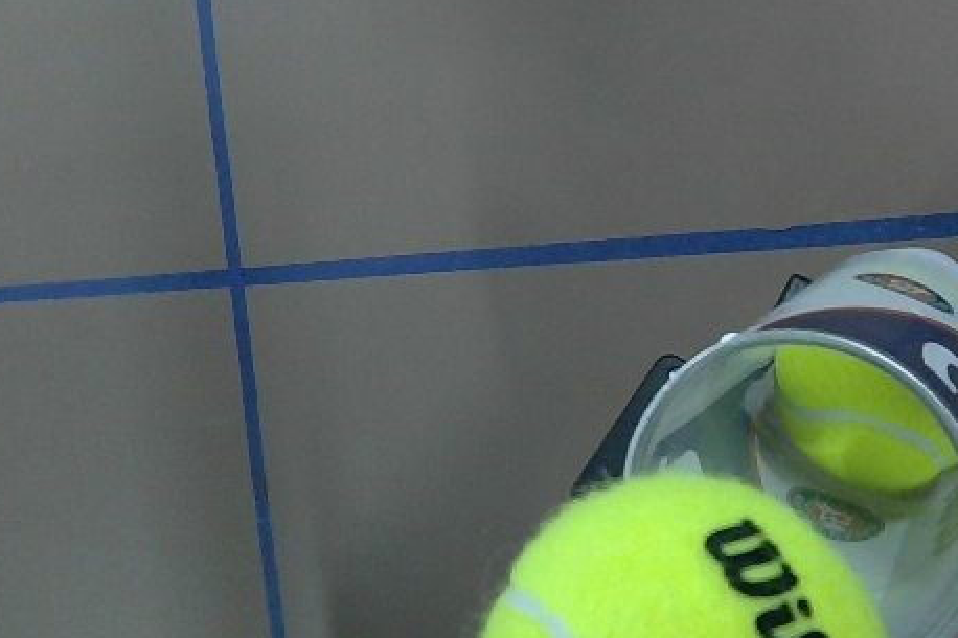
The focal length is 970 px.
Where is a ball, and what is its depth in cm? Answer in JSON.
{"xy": [678, 599], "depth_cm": 12.9}
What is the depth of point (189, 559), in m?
0.569
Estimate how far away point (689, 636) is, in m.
0.127
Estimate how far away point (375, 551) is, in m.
0.516
